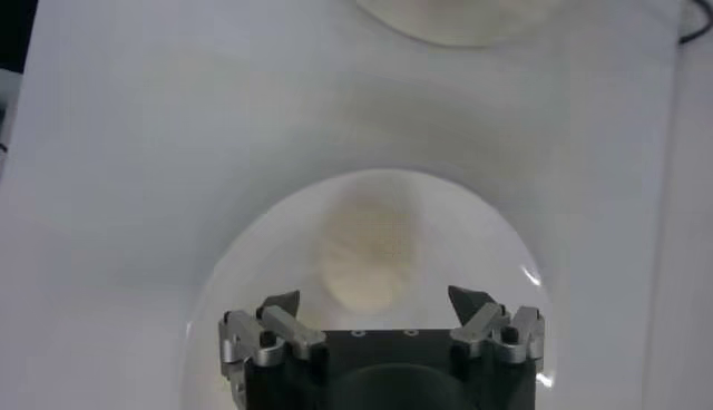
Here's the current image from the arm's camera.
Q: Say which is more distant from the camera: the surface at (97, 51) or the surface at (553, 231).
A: The farther one is the surface at (553, 231).
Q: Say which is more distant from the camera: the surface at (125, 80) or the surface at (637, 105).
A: The farther one is the surface at (637, 105).
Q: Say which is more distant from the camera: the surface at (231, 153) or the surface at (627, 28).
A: The farther one is the surface at (627, 28).
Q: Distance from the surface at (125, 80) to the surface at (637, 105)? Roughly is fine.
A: Roughly 51 centimeters.
